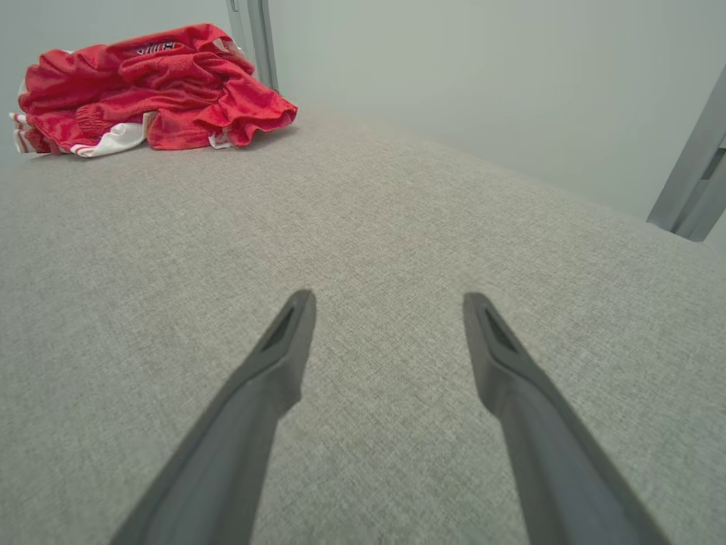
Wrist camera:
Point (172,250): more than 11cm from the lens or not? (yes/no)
yes
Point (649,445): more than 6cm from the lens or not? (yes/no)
yes
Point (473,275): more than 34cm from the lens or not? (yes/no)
no
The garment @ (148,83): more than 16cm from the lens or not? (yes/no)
yes
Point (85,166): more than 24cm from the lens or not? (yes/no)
yes
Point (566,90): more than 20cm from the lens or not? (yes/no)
yes
